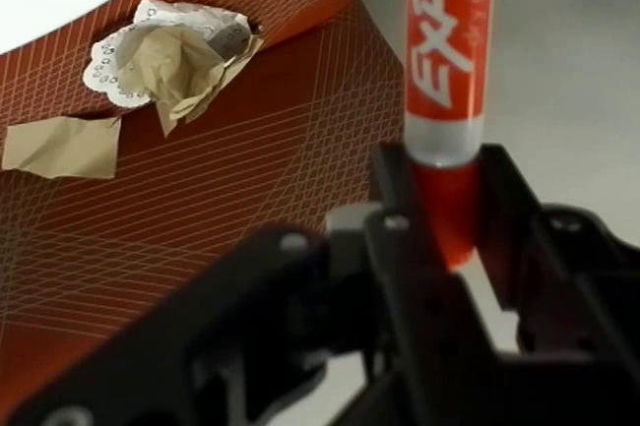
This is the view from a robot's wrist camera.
From the viewpoint of this photo, the brown paper sheet located at column 60, row 147 is 1101 mm away.
